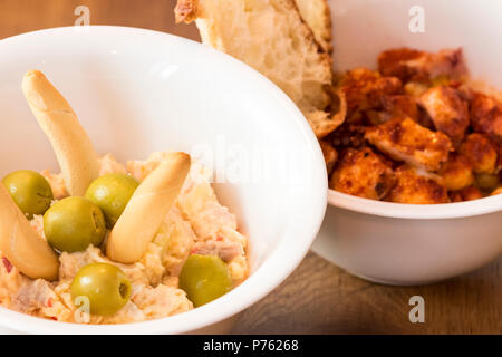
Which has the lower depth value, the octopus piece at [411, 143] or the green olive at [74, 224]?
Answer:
green olive
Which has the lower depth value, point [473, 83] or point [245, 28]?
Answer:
point [245, 28]
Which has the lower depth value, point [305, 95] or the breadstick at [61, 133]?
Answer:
breadstick at [61, 133]
